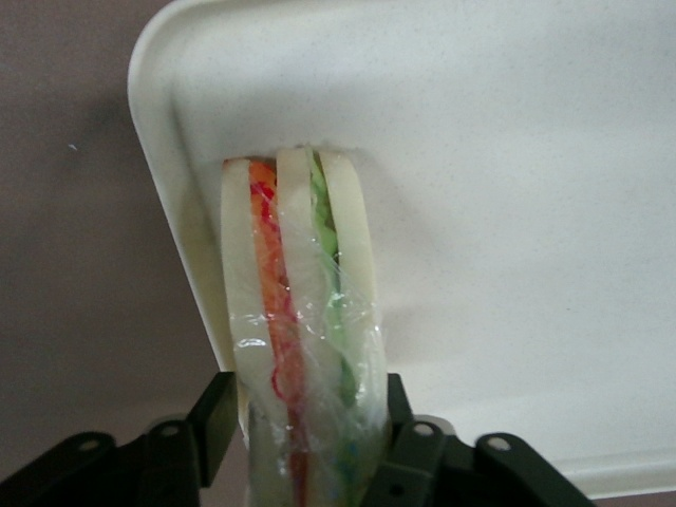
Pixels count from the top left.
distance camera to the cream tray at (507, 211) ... 0.170 m.
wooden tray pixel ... Wooden tray not visible.
